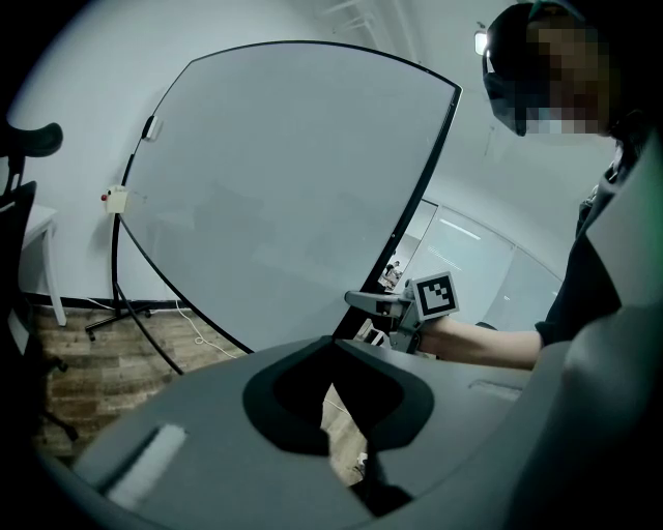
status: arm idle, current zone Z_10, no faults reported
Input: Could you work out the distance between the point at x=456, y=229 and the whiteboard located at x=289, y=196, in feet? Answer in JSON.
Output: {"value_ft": 8}
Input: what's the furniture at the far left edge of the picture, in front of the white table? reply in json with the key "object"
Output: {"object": "black office chair"}
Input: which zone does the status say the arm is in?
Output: zone Z_10
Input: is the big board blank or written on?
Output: mostly blank
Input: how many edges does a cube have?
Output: a cube has 12 edges.
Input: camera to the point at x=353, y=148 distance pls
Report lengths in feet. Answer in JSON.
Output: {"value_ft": 1}
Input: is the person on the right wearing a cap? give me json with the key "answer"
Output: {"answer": "yes"}
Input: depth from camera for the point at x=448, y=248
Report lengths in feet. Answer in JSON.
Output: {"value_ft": 6}
